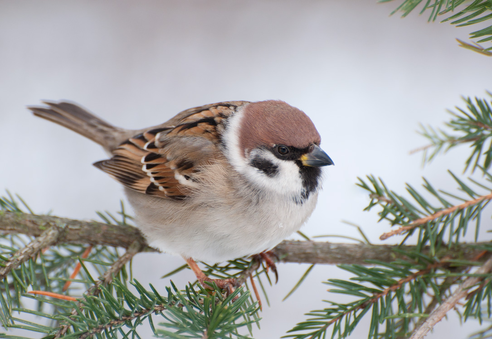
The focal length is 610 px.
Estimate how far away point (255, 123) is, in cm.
21.6
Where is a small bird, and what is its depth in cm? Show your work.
Position in the image: (210, 176)
Opposite edges: (28, 107), (318, 191)
Size in pixels = sqrt((318 - 28)^2 + (191 - 107)^2) = 302 px
Physical size ≈ 10.8 cm
Depth = focal length * physical size / size in pixels = 610 * 10.8 / 302 = 21.8 cm
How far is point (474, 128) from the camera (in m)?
0.195
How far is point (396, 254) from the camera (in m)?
0.196
